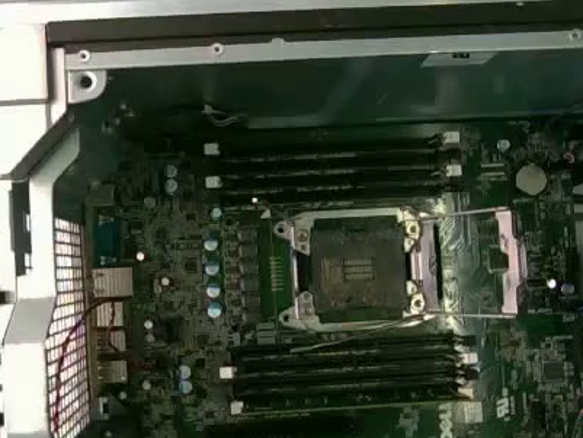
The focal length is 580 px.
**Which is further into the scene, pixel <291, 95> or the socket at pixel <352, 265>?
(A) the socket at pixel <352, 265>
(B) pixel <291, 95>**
(A)

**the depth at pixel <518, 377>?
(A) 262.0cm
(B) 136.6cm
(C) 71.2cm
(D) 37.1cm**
(D)

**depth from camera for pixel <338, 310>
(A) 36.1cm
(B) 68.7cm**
(A)

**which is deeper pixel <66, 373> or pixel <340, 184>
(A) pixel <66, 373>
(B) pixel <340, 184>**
(B)

